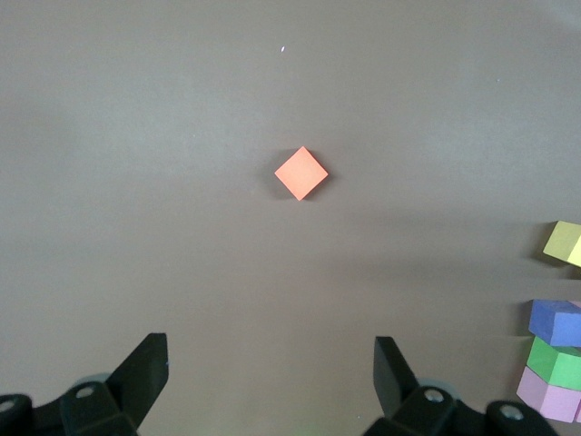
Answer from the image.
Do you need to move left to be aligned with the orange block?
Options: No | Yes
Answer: No
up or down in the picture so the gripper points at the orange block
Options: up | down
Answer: up
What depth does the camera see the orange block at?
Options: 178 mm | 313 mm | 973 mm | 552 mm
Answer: 552 mm
